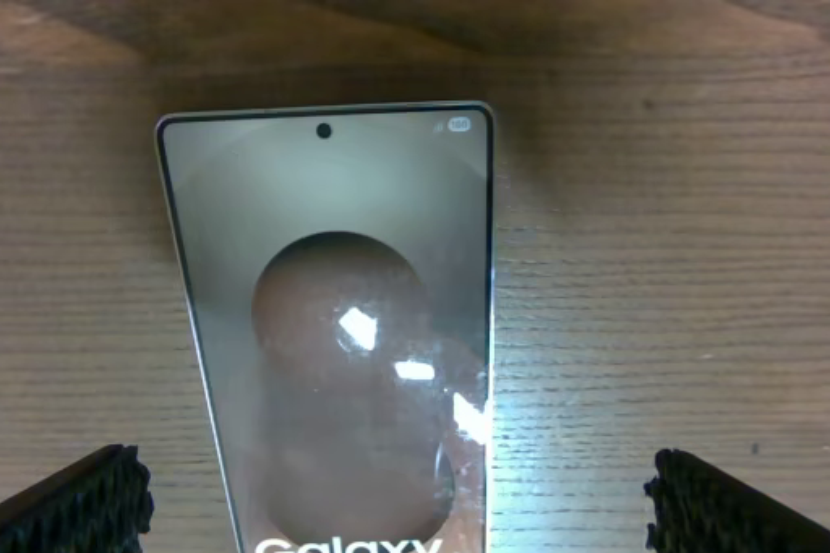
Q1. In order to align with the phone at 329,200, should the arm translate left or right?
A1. Left, that's it.

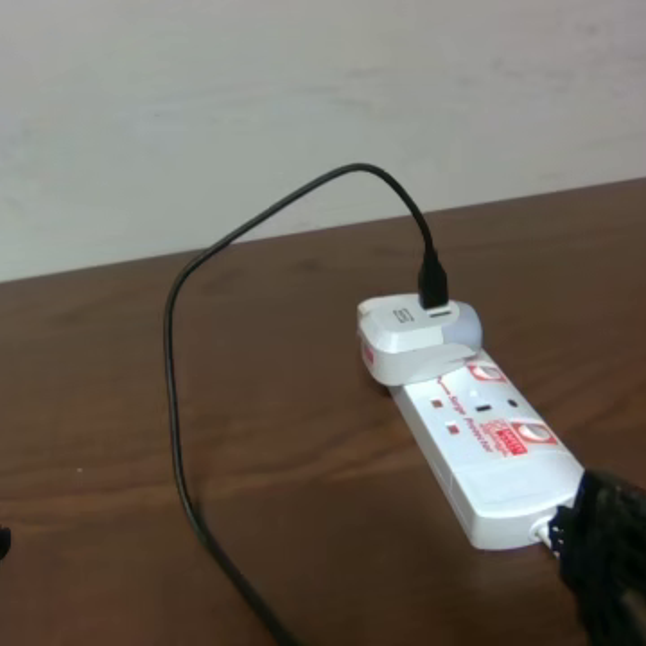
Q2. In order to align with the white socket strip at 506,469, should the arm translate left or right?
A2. Right, that's it.

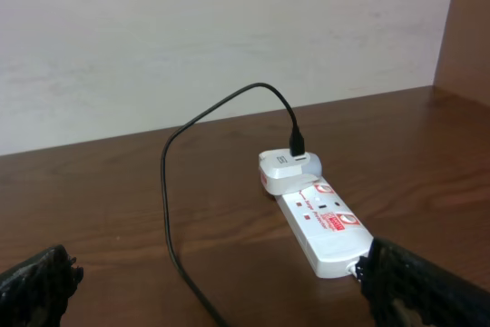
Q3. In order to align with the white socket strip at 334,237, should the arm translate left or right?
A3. Right, that's it.

